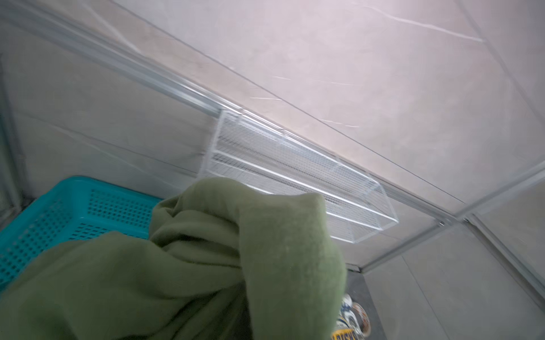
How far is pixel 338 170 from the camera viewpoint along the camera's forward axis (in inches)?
18.04

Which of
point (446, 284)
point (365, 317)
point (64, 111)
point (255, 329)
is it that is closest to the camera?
point (255, 329)

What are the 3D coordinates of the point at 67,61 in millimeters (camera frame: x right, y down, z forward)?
(-333, -154, 309)

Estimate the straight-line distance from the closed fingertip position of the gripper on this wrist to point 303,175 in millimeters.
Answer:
366

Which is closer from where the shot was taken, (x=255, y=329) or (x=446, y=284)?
(x=255, y=329)

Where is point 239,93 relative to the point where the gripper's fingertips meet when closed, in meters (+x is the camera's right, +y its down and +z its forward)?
(-0.058, -0.170, 0.254)

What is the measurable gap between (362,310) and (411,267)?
0.247 meters

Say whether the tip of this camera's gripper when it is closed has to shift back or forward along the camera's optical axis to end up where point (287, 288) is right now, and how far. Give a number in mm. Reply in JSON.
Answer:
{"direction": "back", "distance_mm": 38}

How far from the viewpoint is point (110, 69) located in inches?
12.50

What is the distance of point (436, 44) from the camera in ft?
1.035

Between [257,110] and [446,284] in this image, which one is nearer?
[257,110]

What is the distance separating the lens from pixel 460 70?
1.133 feet

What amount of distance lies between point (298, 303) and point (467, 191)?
0.790 m

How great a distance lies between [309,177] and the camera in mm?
460

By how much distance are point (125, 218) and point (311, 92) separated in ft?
1.817

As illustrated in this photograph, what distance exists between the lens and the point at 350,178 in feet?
1.570

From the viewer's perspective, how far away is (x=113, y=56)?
305 millimetres

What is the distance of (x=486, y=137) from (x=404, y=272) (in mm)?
547

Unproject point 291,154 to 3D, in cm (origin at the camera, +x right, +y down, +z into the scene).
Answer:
(4.3, -1.8, 41.8)

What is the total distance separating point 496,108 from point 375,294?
752mm

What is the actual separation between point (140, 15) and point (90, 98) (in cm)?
17.9

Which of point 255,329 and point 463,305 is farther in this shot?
point 463,305

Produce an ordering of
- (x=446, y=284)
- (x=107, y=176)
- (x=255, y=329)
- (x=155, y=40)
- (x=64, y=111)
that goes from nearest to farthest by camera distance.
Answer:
(x=255, y=329), (x=155, y=40), (x=64, y=111), (x=107, y=176), (x=446, y=284)

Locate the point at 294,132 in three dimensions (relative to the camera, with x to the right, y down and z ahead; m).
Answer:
(0.048, -0.060, 0.403)

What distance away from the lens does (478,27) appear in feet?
0.997

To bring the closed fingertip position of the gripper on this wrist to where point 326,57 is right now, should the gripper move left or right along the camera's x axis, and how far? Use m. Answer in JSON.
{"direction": "right", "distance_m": 0.090}

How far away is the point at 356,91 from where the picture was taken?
356 mm
